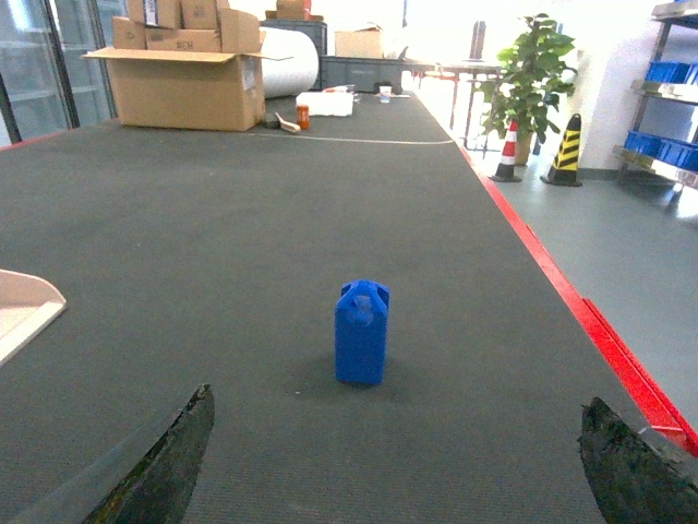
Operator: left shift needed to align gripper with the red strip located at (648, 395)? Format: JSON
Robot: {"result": false}
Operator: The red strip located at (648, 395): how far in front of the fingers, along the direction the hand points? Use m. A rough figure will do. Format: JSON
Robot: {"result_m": 0.17}
